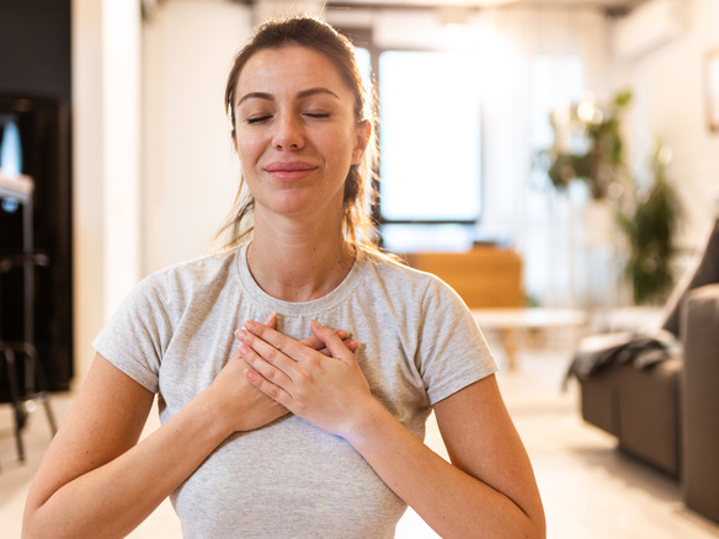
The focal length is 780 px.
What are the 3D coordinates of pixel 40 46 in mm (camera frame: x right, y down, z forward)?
(-1644, -1151, 4110)

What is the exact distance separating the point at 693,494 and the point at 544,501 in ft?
1.38

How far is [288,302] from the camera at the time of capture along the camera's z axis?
0.97m

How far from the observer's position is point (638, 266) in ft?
19.8

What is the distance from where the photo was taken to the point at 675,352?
2526mm

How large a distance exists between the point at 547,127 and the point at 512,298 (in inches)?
82.9

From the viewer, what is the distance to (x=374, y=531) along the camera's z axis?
921 millimetres

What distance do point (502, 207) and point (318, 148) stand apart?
6221 millimetres

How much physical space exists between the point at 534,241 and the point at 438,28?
211 cm

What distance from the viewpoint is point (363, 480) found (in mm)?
898

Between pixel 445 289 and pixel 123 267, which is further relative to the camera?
pixel 123 267

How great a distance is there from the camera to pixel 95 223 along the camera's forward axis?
4168mm

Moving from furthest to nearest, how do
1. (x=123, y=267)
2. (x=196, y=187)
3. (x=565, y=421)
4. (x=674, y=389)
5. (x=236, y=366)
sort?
(x=196, y=187), (x=123, y=267), (x=565, y=421), (x=674, y=389), (x=236, y=366)

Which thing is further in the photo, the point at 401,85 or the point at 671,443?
the point at 401,85

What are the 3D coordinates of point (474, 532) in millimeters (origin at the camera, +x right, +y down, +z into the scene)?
(134, 305, 901)

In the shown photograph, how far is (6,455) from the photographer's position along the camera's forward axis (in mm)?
2886

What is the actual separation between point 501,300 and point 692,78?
7.63 feet

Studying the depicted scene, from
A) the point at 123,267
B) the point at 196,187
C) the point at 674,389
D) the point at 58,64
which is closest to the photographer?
the point at 674,389

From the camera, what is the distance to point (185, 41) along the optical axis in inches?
268

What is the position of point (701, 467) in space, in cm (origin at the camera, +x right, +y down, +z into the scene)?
(91, 53, 205)

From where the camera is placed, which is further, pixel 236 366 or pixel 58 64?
pixel 58 64

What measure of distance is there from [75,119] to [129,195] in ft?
4.03

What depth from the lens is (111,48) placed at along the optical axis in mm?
4358
